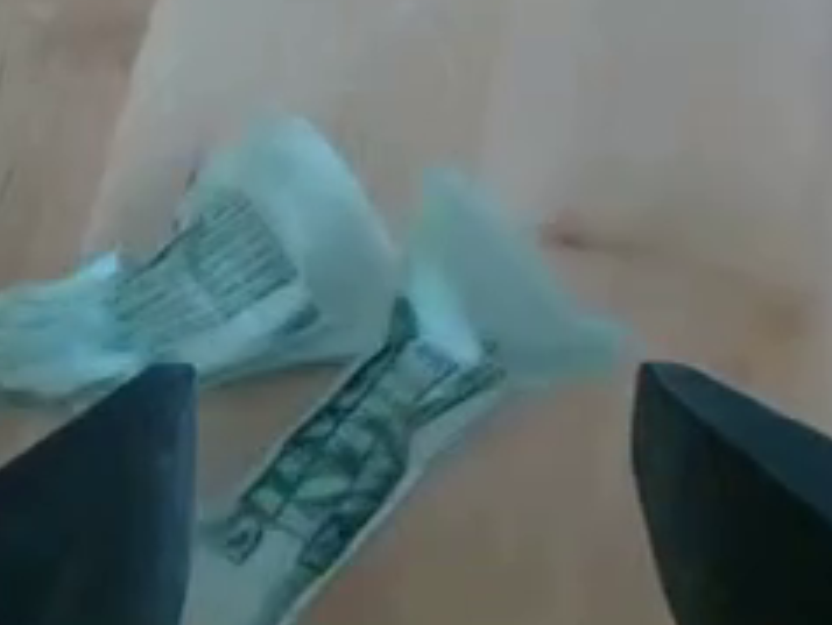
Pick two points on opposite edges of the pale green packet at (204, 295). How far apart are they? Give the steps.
Real size ~ 4.8 cm
Opposite edges: (5, 401), (372, 206)
Apparent size = sqrt((372 - 5)**2 + (401 - 206)**2) = 416 px
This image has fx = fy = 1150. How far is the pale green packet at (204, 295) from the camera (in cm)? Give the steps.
Distance from the camera = focal length * real size / apparent size = 1150 * 4.8 / 416 = 13.3 cm
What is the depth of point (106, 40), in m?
0.15
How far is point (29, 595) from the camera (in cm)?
6.2
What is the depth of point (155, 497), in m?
0.09
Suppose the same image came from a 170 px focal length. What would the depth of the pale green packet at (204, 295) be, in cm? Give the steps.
Distance from the camera = focal length * real size / apparent size = 170 * 4.8 / 416 = 2.0 cm
